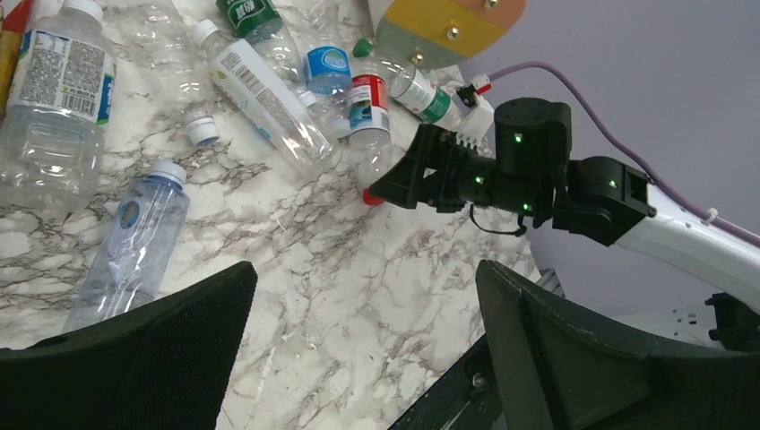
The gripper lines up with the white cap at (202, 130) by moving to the left.
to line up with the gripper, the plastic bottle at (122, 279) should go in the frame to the right.
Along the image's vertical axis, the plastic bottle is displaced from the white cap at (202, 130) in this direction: down.
